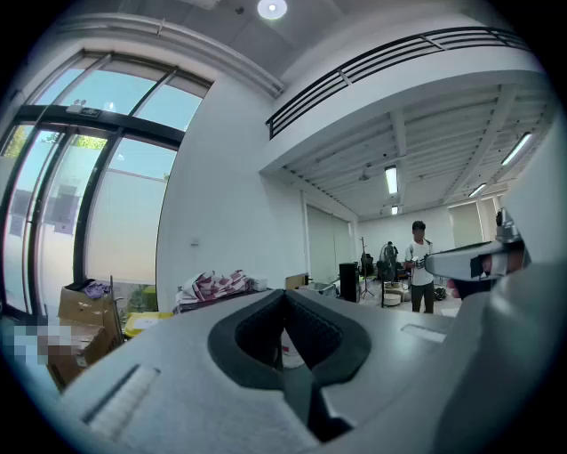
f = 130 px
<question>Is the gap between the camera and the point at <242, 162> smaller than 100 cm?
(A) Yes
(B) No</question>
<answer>(B) No</answer>
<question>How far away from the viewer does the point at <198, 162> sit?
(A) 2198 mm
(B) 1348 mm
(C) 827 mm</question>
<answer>(B) 1348 mm</answer>
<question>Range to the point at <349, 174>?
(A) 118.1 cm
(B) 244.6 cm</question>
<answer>(B) 244.6 cm</answer>
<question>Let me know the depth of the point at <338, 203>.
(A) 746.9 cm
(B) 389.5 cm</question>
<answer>(B) 389.5 cm</answer>
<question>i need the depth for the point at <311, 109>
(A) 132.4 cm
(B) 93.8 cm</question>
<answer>(A) 132.4 cm</answer>
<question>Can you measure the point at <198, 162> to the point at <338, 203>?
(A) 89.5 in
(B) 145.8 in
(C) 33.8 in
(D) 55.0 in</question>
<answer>(B) 145.8 in</answer>
